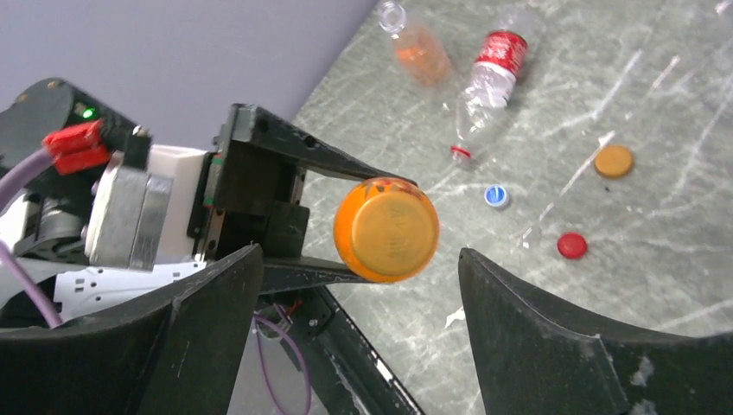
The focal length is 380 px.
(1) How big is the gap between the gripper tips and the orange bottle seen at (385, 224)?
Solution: Approximately 27 millimeters.
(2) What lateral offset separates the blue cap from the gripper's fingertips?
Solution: 169 millimeters to the right.
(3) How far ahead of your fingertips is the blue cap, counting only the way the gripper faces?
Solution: Approximately 256 millimeters.
